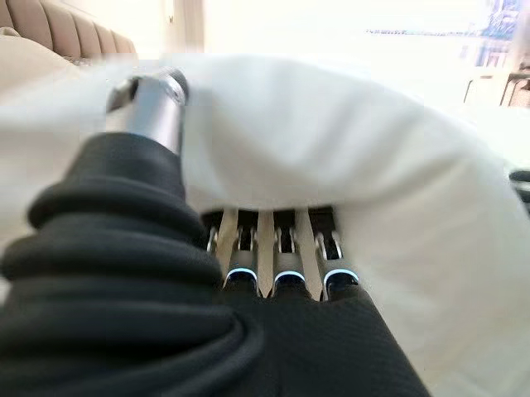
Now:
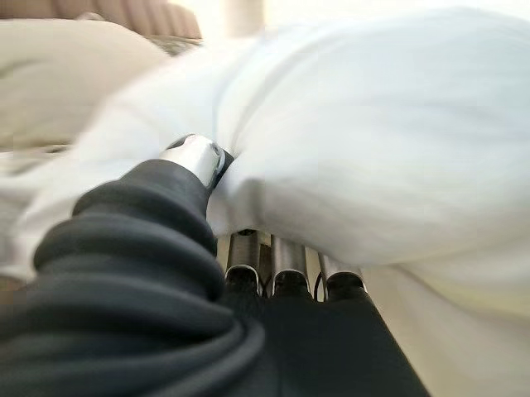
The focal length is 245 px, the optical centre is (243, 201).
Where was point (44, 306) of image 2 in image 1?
on the gripper
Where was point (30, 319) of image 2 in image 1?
on the gripper
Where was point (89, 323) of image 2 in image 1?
on the gripper
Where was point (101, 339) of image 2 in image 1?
on the gripper
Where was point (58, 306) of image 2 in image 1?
on the gripper
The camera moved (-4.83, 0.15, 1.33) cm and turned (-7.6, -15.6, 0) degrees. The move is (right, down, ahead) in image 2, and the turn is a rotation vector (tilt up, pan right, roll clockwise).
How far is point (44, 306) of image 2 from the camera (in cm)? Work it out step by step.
In image 1: it moves with the camera, so can't triangulate
Depth ≈ 4.2 cm
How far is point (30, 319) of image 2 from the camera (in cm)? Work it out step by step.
In image 1: it moves with the camera, so can't triangulate
Depth ≈ 4.2 cm
